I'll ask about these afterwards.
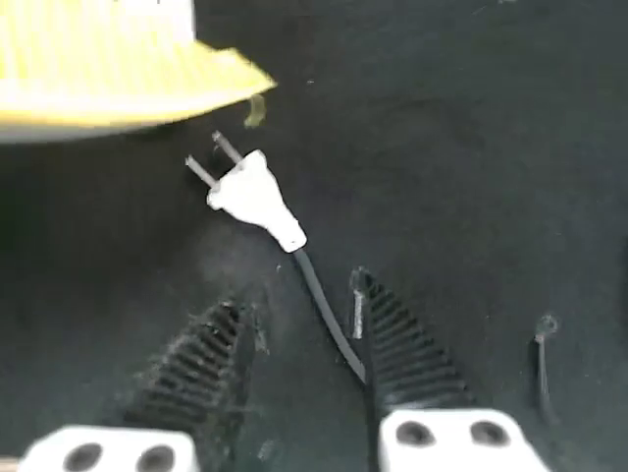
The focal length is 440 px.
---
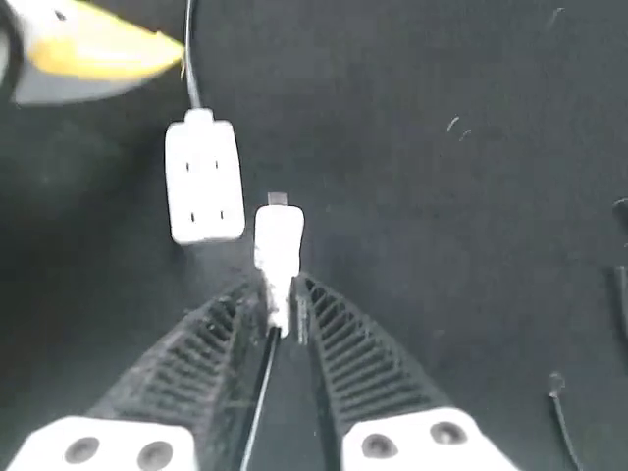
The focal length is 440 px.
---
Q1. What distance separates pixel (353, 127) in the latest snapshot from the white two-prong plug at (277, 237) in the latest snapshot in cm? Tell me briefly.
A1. 10.5 cm or so.

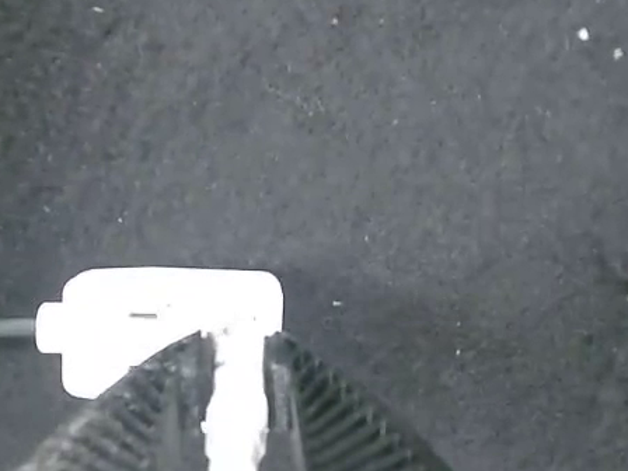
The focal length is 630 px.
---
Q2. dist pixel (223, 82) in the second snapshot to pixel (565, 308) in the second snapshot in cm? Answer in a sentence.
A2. I'd say 20.6 cm.

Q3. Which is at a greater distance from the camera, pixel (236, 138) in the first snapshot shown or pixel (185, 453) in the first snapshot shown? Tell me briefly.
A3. Farther: pixel (236, 138) in the first snapshot shown

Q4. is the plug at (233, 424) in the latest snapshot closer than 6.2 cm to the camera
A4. no

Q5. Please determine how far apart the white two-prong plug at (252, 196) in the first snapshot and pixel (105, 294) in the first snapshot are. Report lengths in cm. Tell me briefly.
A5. Best guess: 6.5 cm.

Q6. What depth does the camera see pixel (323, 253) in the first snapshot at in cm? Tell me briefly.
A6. 17.8 cm or so.

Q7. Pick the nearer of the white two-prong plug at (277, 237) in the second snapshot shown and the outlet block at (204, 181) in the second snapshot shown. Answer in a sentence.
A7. The white two-prong plug is nearer.

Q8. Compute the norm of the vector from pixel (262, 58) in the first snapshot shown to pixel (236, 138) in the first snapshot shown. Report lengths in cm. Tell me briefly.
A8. Just about 3.0 cm.

